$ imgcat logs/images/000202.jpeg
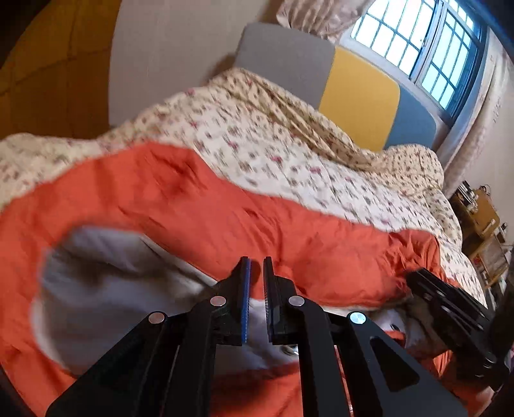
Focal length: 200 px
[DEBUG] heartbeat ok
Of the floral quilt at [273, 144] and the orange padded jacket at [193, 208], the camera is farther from the floral quilt.
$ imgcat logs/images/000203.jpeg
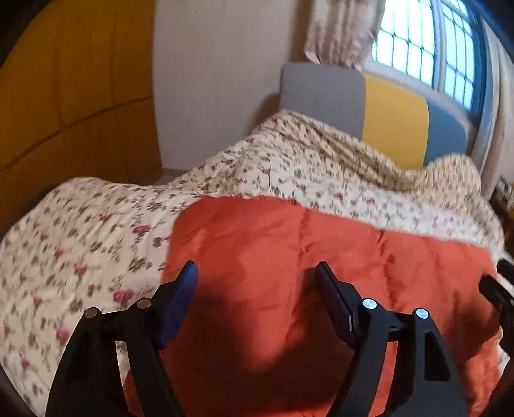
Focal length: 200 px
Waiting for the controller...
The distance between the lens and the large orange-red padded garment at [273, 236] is 16.3 centimeters.
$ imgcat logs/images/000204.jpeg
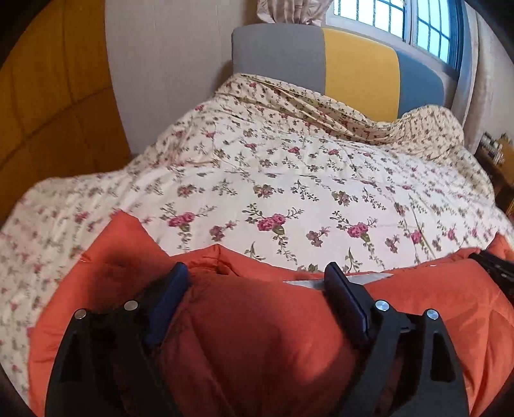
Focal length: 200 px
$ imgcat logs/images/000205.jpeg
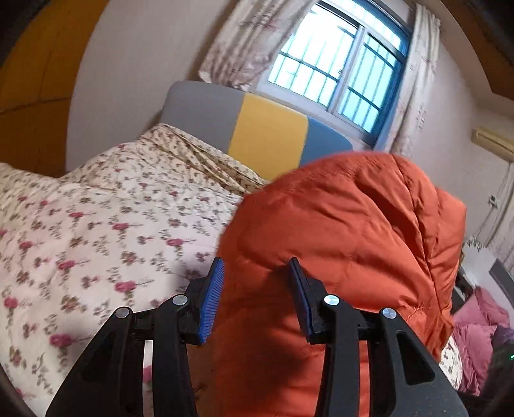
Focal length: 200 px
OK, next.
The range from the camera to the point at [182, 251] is 31.3 centimeters.
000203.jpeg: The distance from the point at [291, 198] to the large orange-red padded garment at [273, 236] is 30.9 centimeters.
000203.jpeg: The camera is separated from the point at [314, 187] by 50.2 centimeters.
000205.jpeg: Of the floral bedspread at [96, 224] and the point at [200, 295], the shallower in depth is the point at [200, 295].
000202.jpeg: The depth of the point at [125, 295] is 8.5 centimeters.
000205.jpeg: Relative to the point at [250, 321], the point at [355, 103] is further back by 129.9 centimeters.
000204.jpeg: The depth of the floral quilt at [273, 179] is 27.1 centimeters.
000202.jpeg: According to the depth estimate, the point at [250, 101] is 66.4 centimeters from the camera.
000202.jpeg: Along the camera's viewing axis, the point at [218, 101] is 50.2 centimeters out.
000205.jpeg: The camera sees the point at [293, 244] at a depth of 12.1 centimeters.
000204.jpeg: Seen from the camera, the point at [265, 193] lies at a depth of 24.6 centimeters.
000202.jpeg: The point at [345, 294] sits 12.2 centimeters from the camera.
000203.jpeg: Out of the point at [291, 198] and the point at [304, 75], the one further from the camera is the point at [304, 75].
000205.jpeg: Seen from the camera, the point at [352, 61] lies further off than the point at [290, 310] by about 97.1 centimeters.
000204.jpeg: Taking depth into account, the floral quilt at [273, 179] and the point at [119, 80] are 146.5 centimeters apart.
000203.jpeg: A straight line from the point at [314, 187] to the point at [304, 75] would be 58.6 centimeters long.
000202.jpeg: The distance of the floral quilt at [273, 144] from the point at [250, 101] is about 31.7 centimeters.
